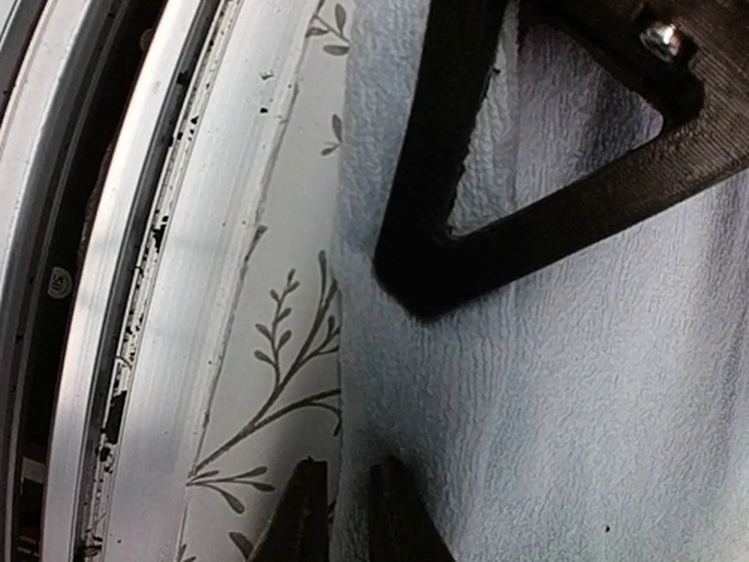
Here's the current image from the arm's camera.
Question: Report the distance the light blue towel seen at (605, 418) lies ahead of the fingertips along the gripper's heading.
Answer: About 20 millimeters

Question: Check: the light blue towel seen at (605, 418) lies to the left of the end effector? Answer yes or no.
Answer: No

